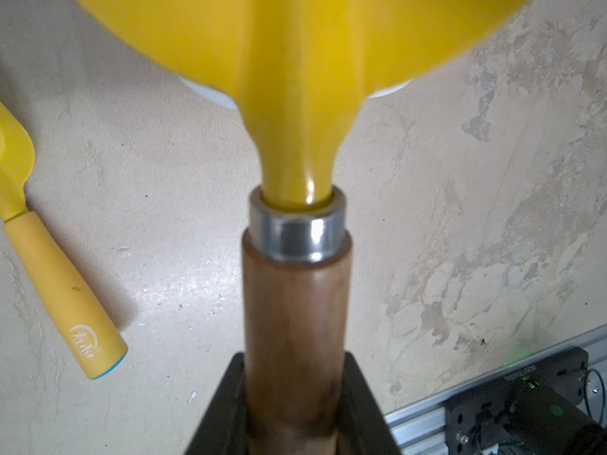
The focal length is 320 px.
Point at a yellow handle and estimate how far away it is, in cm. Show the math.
Location: (79, 316)
Endpoints: (17, 216), (111, 368)
Apparent span = √((111 - 17)² + (368 - 216)²) = 179 px
Actual span ≈ 9.8 cm
Depth = focal length × actual span / apparent span = 320 × 9.8 / 179 = 17.5 cm
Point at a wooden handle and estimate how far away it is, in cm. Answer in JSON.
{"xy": [295, 296], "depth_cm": 5.9}
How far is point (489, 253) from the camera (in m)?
0.319
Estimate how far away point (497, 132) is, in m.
0.296
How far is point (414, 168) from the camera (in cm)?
27.5
